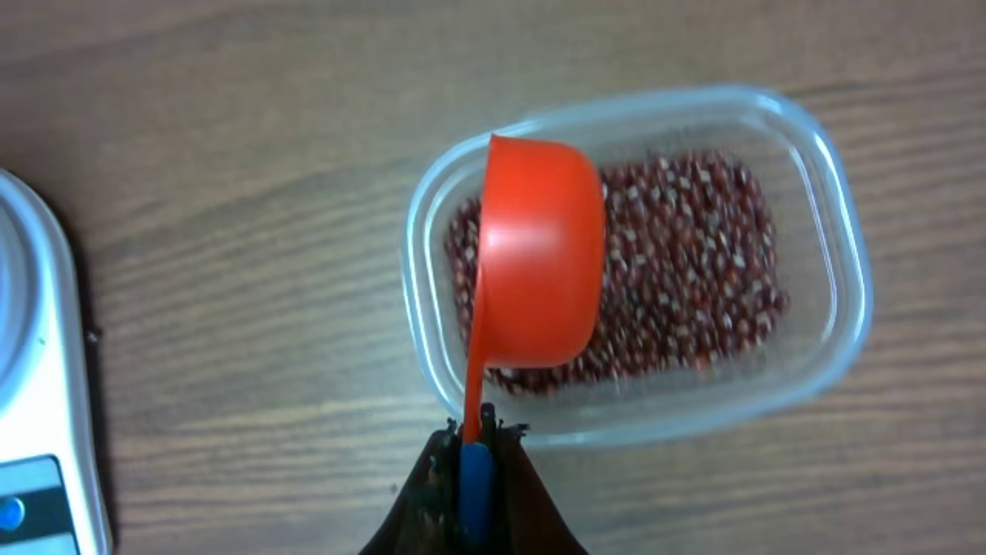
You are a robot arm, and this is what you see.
distance from camera to the white scale @ column 53, row 509? Tell me briefly.
About 23.3 cm from the camera.
Relative to the hand, does the white scale @ column 53, row 509 fall on the left or right? Tell me briefly.
Confirmed: left.
